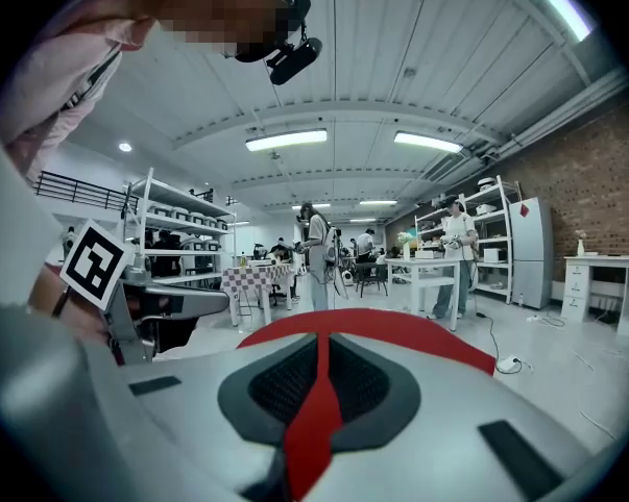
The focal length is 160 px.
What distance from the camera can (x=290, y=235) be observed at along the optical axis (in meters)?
5.165

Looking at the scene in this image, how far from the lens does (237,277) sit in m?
1.832

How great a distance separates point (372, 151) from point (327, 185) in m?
1.707

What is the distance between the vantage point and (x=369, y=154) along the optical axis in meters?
2.864

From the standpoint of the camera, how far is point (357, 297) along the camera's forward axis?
3.078 meters

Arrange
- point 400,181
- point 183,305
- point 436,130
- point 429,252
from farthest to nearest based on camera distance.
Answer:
point 400,181
point 436,130
point 429,252
point 183,305

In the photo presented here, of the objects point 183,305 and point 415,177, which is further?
point 415,177

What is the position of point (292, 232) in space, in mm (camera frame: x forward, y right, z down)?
(5154, -722, -600)

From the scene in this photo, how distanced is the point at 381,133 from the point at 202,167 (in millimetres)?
3611

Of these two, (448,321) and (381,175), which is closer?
(448,321)

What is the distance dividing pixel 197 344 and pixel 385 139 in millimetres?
4097

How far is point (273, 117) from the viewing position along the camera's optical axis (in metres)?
1.722

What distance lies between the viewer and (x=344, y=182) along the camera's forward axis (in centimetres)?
404.5

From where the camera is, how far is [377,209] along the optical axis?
4.901 metres

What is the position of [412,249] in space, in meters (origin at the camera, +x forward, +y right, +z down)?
(4.695, 3.226, -0.062)

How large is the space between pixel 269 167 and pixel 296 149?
2.865ft

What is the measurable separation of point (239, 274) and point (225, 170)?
2.738m

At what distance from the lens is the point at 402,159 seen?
293.4 cm

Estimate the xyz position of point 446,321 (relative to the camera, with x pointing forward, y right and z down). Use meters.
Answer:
(1.499, 1.636, 0.868)

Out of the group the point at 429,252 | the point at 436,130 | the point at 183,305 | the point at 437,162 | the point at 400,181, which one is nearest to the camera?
the point at 183,305

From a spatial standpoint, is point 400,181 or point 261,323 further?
point 400,181

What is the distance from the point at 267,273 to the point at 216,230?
174.4 cm

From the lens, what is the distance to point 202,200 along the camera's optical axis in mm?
2313
